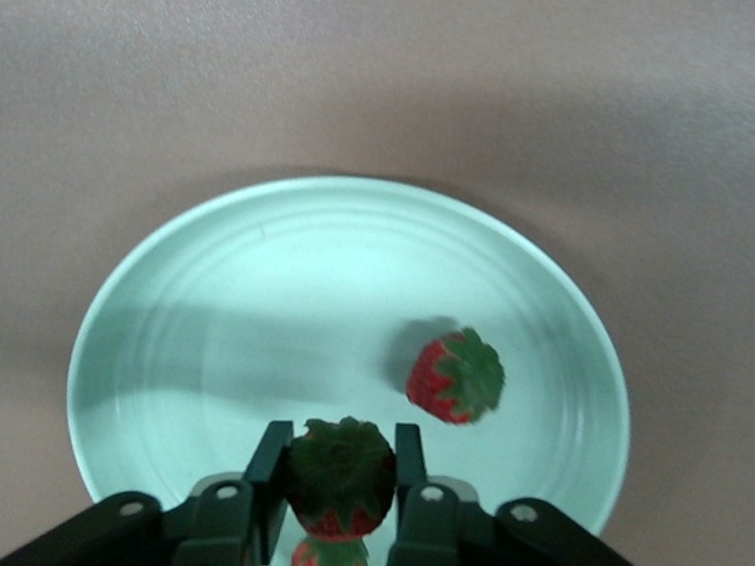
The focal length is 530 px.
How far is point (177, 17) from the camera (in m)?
0.167
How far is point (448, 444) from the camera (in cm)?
21.2
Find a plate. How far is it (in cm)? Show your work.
Location: (287, 301)
Edges: (79, 332), (618, 363)
Apparent size = sqrt((618 - 79)**2 + (363 - 332)**2) = 540 px
Real size ~ 18.0 cm
Distance = focal length * real size / apparent size = 530 * 18.0 / 540 = 17.7 cm
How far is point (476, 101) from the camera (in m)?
0.172
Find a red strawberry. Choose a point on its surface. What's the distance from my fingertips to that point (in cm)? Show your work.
Where the fingertips would meet: pixel (342, 473), depth ~ 16.4 cm
Red strawberry: pixel (457, 376), depth ~ 17.4 cm
Forward = object depth - fingertip depth = 17.4 - 16.4 = 1.0 cm
Right of the fingertips ~ 3.7 cm
Down from the fingertips ~ -2.8 cm
Total distance = sqrt(forward**2 + right**2 + down**2) = sqrt(1.0**2 + 3.7**2 + (-2.8)**2) = 4.7 cm
